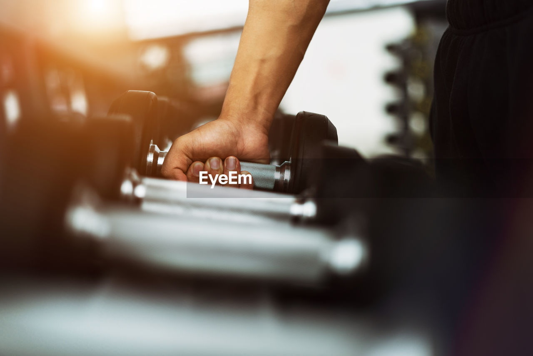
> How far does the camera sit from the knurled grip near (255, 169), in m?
0.466 m.
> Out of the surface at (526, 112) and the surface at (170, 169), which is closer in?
The surface at (526, 112).
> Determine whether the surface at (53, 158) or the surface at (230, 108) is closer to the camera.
The surface at (53, 158).
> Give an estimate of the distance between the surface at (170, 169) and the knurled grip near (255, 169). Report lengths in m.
0.084 m.
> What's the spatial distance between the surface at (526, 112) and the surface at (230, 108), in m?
0.287 m.
